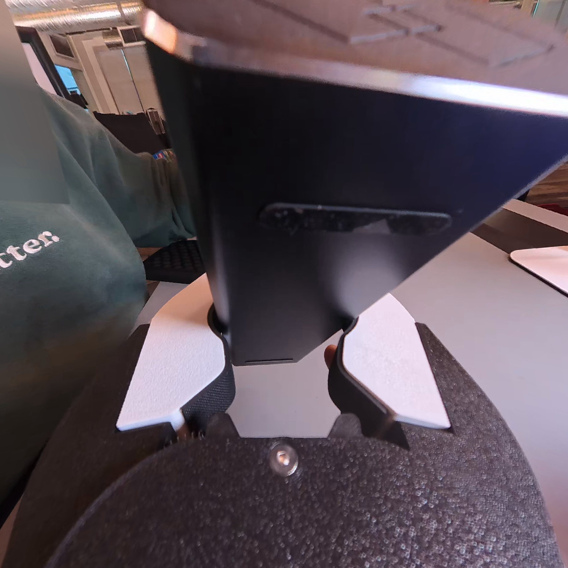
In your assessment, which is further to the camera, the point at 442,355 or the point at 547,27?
the point at 442,355

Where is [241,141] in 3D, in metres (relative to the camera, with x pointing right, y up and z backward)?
(-0.006, 0.020, -0.034)

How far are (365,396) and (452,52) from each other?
6.9cm

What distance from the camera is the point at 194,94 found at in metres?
0.030

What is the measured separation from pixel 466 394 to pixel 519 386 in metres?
0.216

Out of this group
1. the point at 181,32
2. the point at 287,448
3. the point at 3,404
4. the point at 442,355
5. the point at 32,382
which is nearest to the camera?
the point at 181,32

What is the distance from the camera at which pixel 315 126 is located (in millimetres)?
33

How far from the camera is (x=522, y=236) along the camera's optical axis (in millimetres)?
423

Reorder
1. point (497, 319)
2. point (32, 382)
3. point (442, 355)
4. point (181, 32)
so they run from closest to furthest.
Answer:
point (181, 32) < point (442, 355) < point (32, 382) < point (497, 319)

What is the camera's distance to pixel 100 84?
4800 mm

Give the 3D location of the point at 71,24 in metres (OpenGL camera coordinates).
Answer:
(-3.583, 4.385, -4.180)

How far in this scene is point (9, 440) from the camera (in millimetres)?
181

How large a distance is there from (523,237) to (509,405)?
14.27 inches

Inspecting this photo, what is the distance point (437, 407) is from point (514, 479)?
0.017 m

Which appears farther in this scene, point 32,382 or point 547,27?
point 32,382

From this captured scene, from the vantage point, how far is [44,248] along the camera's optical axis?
23.6cm

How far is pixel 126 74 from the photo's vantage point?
4696mm

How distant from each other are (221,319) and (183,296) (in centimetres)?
2.8

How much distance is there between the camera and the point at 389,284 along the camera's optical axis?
0.229ft

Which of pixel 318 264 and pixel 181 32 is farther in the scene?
pixel 318 264

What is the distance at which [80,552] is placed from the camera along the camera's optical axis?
38 millimetres

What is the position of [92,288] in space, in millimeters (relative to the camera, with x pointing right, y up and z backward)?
(-217, -4, -278)

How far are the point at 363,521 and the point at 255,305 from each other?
2.07 inches
